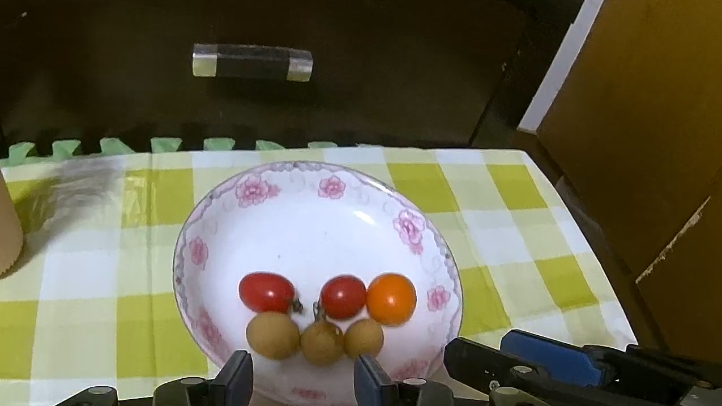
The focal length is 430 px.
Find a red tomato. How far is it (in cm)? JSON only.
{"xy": [343, 294], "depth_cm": 24.8}
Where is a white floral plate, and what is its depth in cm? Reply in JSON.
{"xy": [312, 223], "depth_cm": 30.2}
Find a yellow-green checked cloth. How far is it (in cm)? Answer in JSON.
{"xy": [85, 312], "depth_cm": 23.8}
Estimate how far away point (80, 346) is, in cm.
22.5
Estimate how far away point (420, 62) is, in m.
0.313
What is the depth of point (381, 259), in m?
0.297
